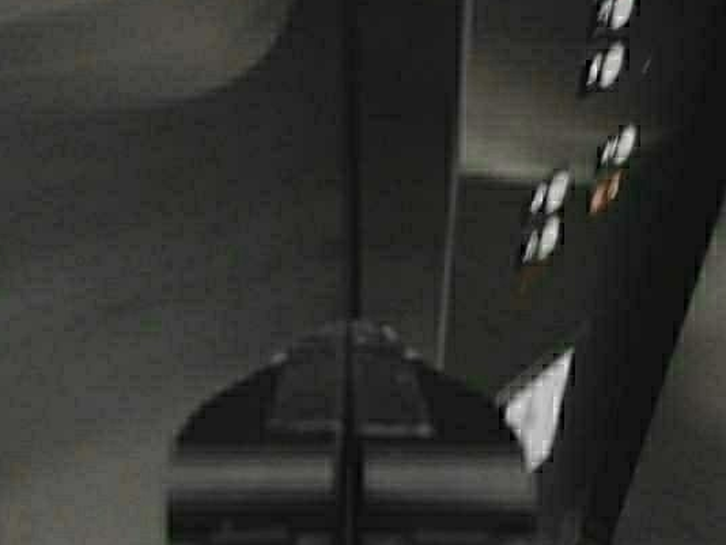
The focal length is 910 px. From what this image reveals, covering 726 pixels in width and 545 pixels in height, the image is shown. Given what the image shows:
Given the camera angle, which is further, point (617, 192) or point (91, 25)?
point (617, 192)

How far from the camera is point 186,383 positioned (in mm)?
498

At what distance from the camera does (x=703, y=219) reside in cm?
70.4

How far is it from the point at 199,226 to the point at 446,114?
0.450 ft

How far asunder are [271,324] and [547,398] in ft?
0.927

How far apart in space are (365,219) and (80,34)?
207mm

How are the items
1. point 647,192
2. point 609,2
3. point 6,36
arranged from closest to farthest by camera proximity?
point 6,36
point 609,2
point 647,192

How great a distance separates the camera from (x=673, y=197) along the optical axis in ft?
2.342

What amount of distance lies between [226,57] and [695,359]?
0.526 m

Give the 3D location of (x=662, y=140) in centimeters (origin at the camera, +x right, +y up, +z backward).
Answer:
(21.0, 9.2, -63.9)

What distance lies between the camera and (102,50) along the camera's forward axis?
1.252 ft

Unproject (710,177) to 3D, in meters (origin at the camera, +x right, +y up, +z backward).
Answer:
(0.261, 0.071, -0.683)

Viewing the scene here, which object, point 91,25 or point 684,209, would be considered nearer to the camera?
point 91,25

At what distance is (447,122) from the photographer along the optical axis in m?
0.444

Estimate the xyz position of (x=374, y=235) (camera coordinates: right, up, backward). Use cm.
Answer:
(0.7, 2.1, -53.0)

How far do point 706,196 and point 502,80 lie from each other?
310mm

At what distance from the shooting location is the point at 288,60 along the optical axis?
1.489 ft

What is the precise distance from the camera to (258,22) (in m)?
0.429

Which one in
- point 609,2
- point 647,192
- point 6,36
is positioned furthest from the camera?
point 647,192

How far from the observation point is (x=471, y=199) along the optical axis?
48.7 cm

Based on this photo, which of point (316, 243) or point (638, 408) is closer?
point (316, 243)

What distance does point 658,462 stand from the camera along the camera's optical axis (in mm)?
866

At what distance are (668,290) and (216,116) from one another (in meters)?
0.470
